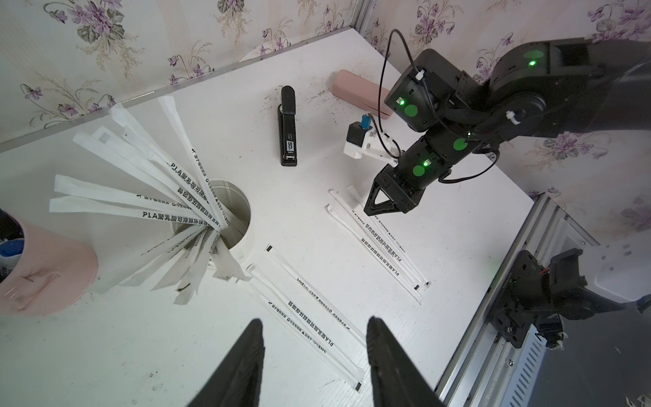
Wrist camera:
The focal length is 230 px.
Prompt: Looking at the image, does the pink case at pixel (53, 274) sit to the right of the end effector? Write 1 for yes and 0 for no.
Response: 0

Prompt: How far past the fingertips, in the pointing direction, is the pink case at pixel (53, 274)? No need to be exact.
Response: 5 in

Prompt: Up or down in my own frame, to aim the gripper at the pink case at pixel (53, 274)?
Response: down

